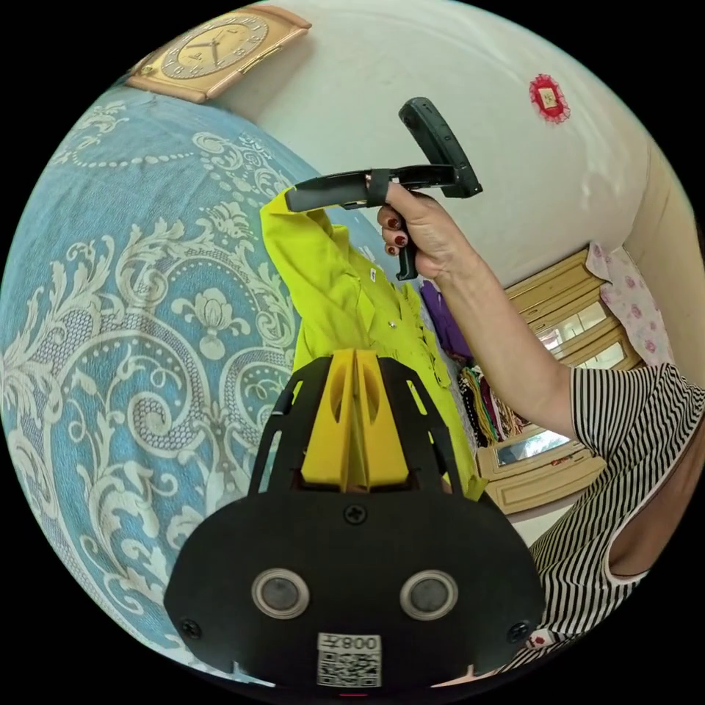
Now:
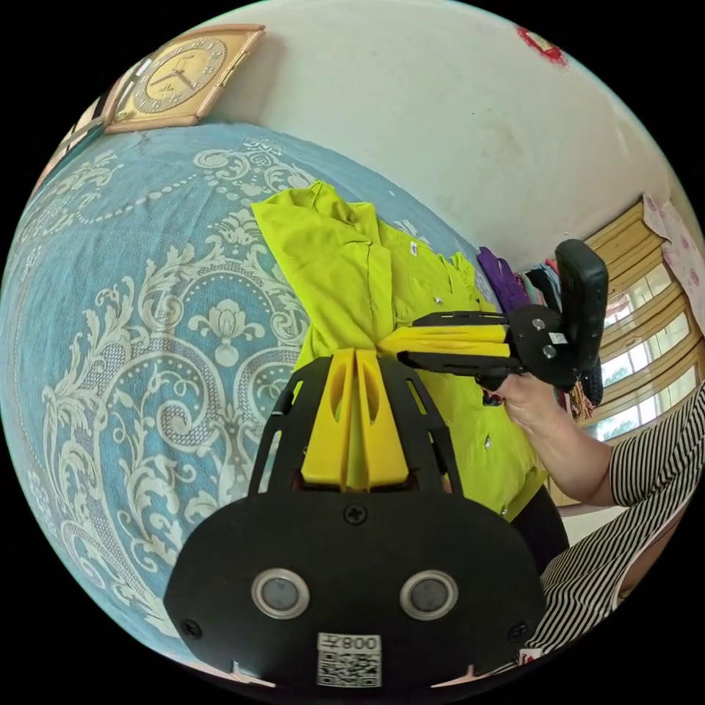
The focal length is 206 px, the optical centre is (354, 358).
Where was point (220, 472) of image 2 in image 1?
[207, 481]
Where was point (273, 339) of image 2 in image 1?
[258, 338]
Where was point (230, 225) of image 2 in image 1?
[221, 213]
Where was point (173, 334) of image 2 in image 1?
[153, 313]
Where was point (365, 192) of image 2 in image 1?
[338, 215]
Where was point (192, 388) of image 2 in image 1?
[172, 379]
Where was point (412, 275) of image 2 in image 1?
[371, 298]
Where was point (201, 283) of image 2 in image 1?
[188, 265]
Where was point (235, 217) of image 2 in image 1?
[226, 207]
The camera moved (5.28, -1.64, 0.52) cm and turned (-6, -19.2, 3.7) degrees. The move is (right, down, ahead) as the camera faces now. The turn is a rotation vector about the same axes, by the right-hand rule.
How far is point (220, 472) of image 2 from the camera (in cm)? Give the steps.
Match in image 1: (207, 481)
Lens distortion: too large to triangulate
Depth ≈ 12.5 cm
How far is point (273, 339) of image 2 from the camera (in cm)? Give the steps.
Match in image 1: (258, 338)
Lens distortion: small
Without the rotation = (258, 338) rotated by (6, 19.2, -3.7) degrees = (331, 322)
Parallax in x = 331 - 273 = 58 px
Pixels from centre = 331 - 354 = -23 px
Depth = (focal length × move right - pixels from centre × move ahead) / parallax = (206 × 5.28 - (-23) × 0.52) / 58 = (1087.68 - (-11.96)) / 58 = 1099.64 / 58 = 19.0 cm
